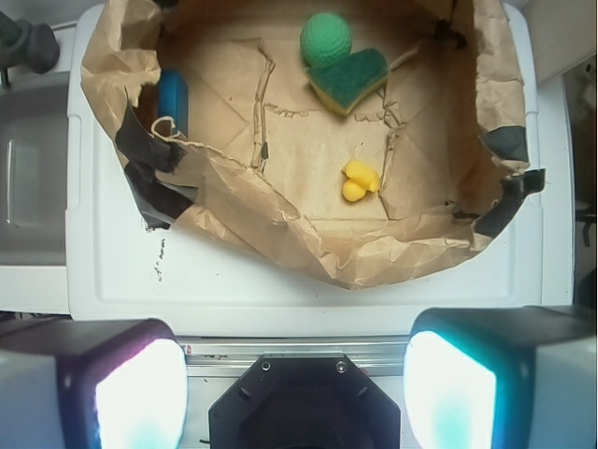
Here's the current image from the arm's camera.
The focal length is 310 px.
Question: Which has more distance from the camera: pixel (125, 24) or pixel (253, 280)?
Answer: Probably pixel (253, 280).

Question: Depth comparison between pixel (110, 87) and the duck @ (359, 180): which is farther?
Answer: The farther one is the duck @ (359, 180).

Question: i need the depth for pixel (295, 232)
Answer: I'd estimate 133 mm.

